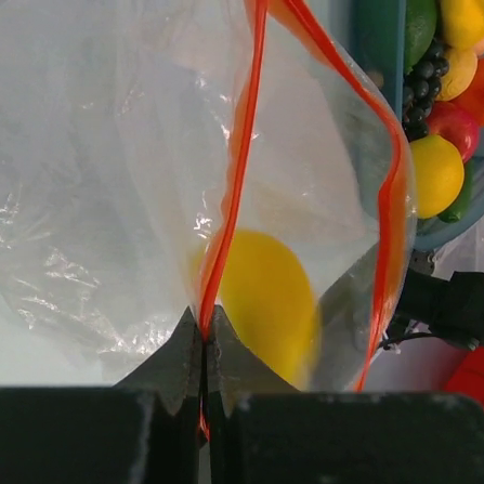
Input: Measure longest side of the round yellow lemon at (440, 172).
Output: ~7.3 centimeters
Input: what depth is the bag at
Output: ~27.2 centimeters
Input: What's the depth of the round yellow lemon at (440, 172) in this frame?
Output: ~40.0 centimeters
